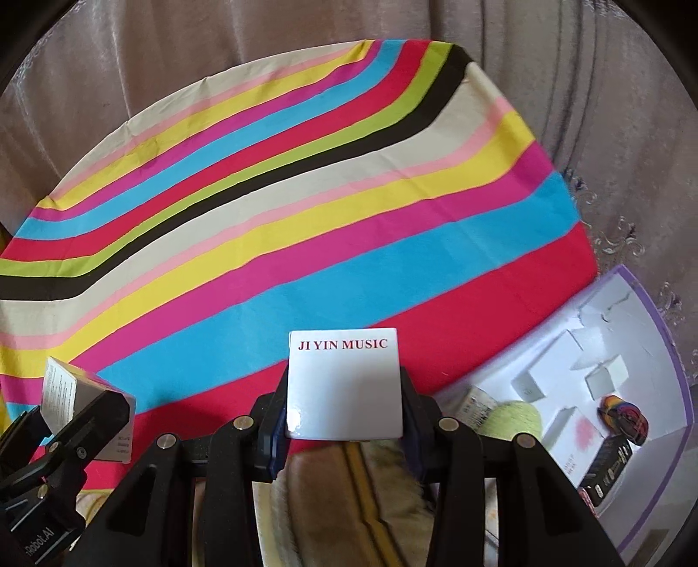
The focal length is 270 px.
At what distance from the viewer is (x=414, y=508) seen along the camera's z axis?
4.57 inches

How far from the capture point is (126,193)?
1.190ft

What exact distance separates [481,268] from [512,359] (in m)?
0.08

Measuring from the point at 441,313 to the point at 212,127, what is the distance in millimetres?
508

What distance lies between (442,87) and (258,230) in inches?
12.54

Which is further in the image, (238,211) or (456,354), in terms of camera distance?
(238,211)

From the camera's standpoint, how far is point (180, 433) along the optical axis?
16.0 centimetres

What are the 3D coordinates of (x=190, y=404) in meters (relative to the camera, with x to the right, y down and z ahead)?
(-0.118, 0.078, 0.172)

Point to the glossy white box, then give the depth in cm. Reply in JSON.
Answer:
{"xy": [345, 384], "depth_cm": 8.8}

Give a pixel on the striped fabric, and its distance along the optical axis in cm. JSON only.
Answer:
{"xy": [362, 489], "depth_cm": 11.9}

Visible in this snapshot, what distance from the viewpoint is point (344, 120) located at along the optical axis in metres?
0.36

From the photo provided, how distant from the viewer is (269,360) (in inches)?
7.30

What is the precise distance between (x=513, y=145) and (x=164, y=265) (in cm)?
43.8

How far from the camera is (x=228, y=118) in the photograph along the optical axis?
387 mm

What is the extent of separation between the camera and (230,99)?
374mm

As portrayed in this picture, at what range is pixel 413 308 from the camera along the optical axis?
19.3 cm

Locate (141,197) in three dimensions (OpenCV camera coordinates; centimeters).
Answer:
(-37.4, -19.4, 36.5)

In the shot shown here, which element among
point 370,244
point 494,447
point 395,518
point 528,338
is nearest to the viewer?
point 494,447

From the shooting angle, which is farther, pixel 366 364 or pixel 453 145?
pixel 453 145
